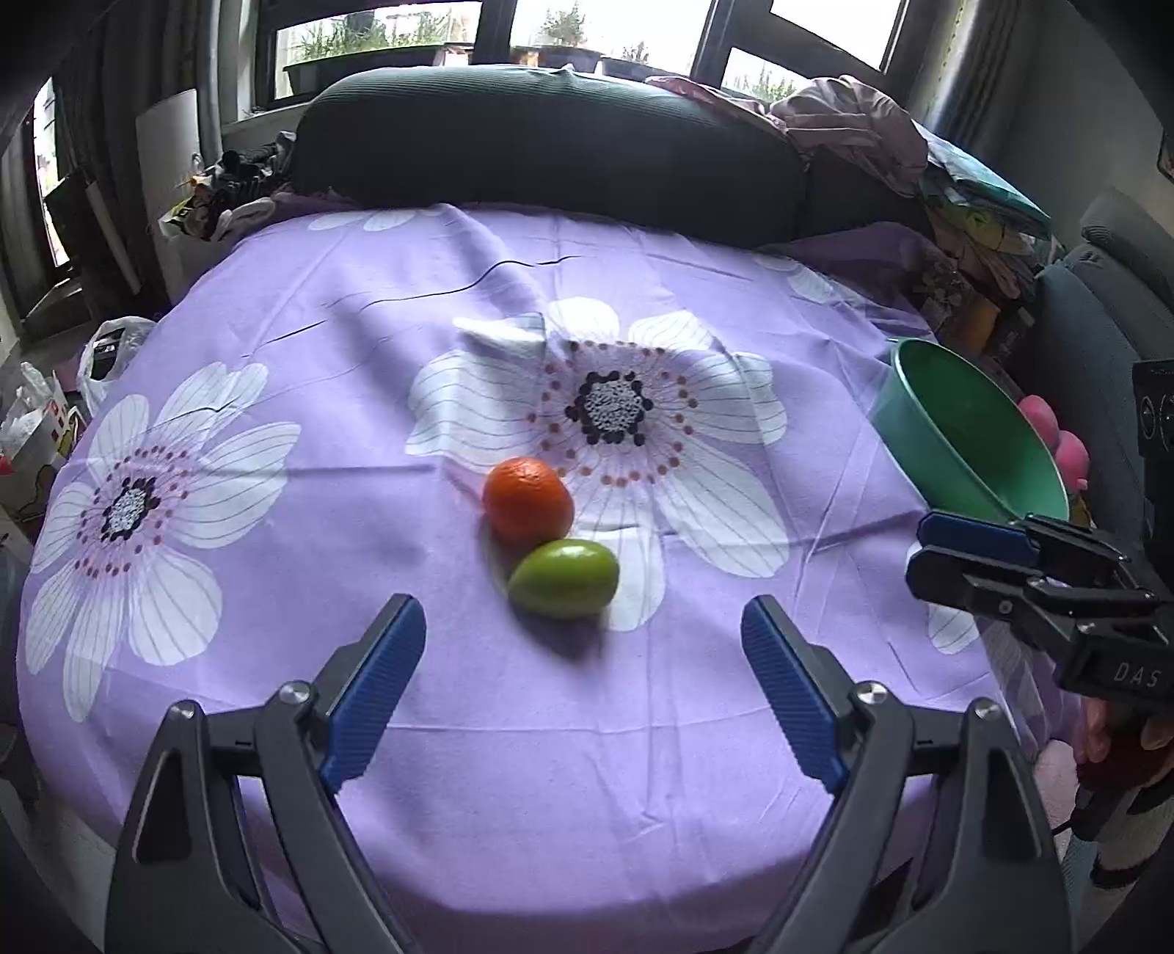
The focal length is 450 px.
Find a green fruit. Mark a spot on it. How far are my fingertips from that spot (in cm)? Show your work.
Where the fingertips would meet: at (587, 597), depth ≈ 13.1 cm
Green fruit: at (569, 577), depth ≈ 17.1 cm
Forward = object depth - fingertip depth = 17.1 - 13.1 = 4.0 cm
Right of the fingertips ≈ -0.7 cm
Down from the fingertips ≈ 0.3 cm
Distance = √(forward² + right² + down²) = √(4.0² + (-0.7)² + 0.3²) = 4.1 cm
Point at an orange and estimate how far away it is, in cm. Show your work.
Location: (527, 501)
Opposite edges: (487, 514), (565, 488)
Size in pixels = √((565 - 487)² + (514 - 488)²) = 82 px
True size ≈ 3.4 cm
Depth = focal length × true size / size in pixels = 450 × 3.4 / 82 = 18.7 cm
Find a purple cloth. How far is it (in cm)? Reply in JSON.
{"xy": [287, 459], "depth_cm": 20.0}
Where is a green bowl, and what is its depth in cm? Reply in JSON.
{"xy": [952, 428], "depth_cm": 32.4}
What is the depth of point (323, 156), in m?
0.42
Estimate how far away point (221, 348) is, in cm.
24.9
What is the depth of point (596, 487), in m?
0.24
